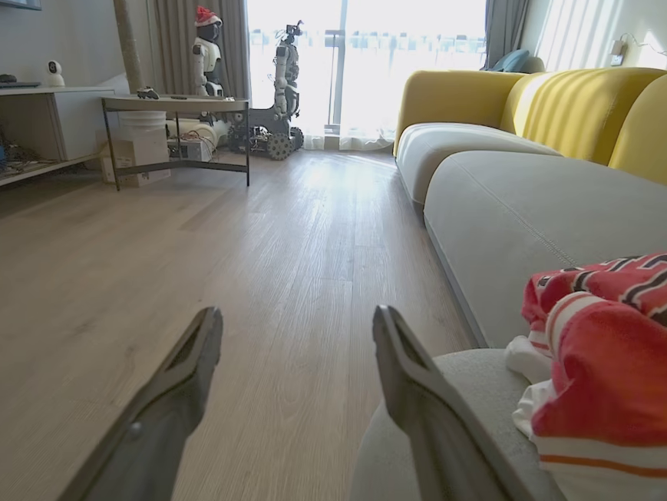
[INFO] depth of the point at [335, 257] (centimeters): 140.6
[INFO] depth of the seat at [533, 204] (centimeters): 82.9
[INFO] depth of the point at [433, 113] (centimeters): 267.6
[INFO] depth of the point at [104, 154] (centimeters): 208.7
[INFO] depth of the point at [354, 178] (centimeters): 261.2
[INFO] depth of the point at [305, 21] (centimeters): 347.6
